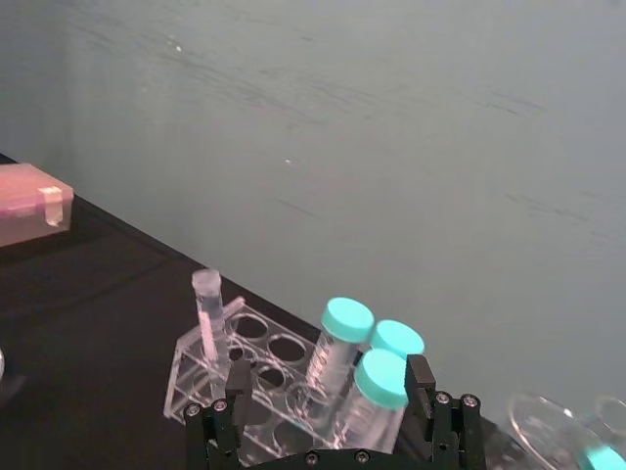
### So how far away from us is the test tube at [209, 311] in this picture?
0.254 m.

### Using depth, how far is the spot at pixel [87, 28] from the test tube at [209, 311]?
0.935 m.

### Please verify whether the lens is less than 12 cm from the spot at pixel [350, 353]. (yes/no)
No.

